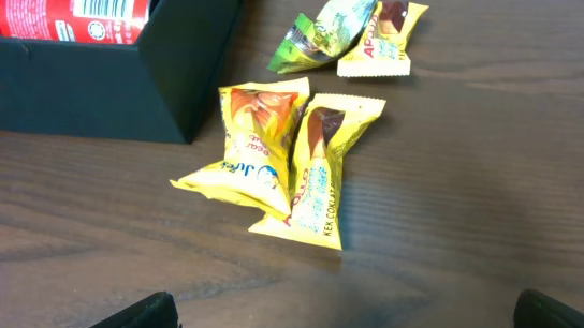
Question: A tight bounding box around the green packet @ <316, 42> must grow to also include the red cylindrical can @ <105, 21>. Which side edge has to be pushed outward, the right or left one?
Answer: left

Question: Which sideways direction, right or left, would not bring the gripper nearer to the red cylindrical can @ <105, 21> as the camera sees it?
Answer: right

